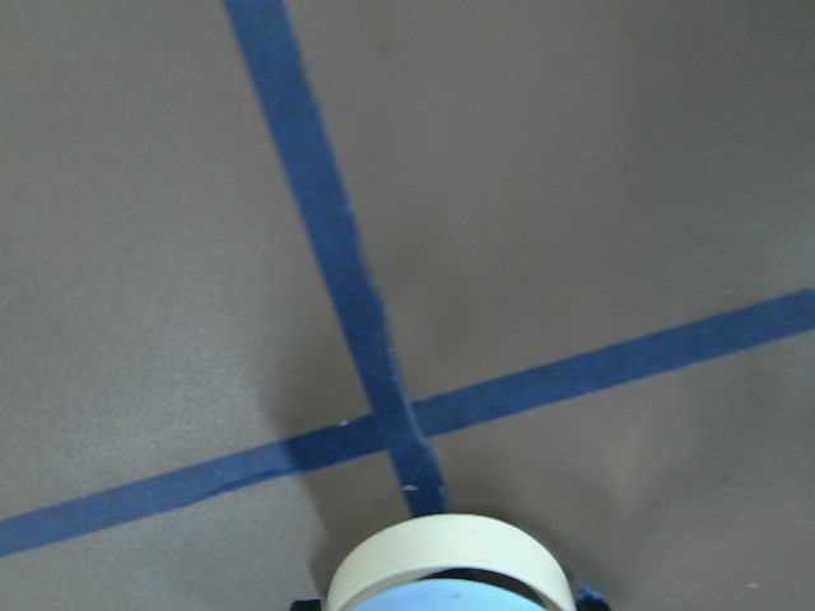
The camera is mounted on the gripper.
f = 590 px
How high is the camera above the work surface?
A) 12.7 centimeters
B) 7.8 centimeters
A
